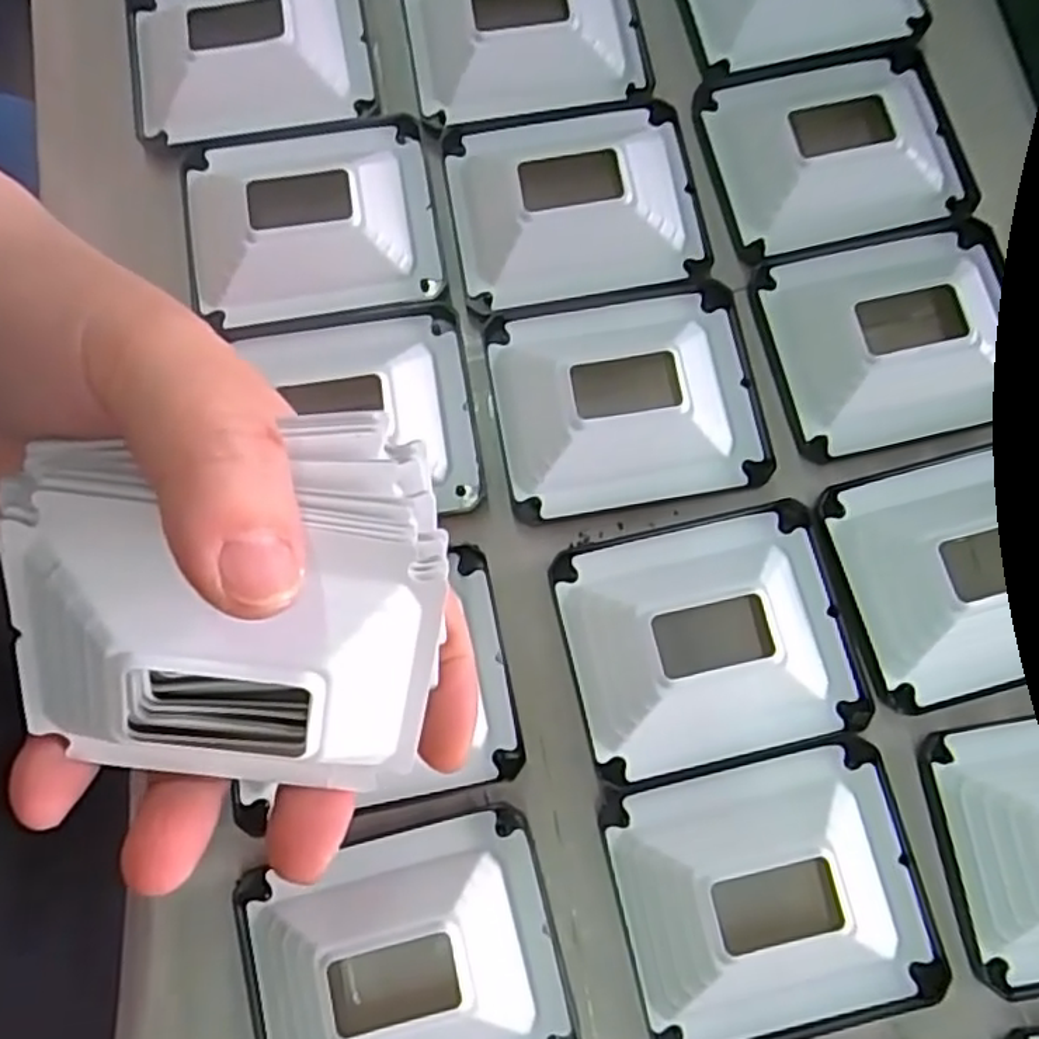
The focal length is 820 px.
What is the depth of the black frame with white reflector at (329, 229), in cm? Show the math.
Opposite edges: (189, 243), (432, 209)
True size: about 7.7 cm
Size in the image = sqrt((432 - 189)^2 + (243 - 209)^2) = 245 px
Depth = focal length * true size / size in the image = 820 * 7.7 / 245 = 25.8 cm
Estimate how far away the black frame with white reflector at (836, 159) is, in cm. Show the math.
Opposite edges: (717, 179), (949, 126)
True size: about 7.9 cm
Size in the image = sqrt((949 - 717)^2 + (179 - 126)^2) = 238 px
Depth = focal length * true size / size in the image = 820 * 7.9 / 238 = 27.2 cm
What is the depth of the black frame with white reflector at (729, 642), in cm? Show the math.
Opposite edges: (575, 675), (836, 610)
True size: about 7.5 cm
Size in the image = sqrt((836 - 575)^2 + (675 - 610)^2) = 269 px
Depth = focal length * true size / size in the image = 820 * 7.5 / 269 = 22.9 cm
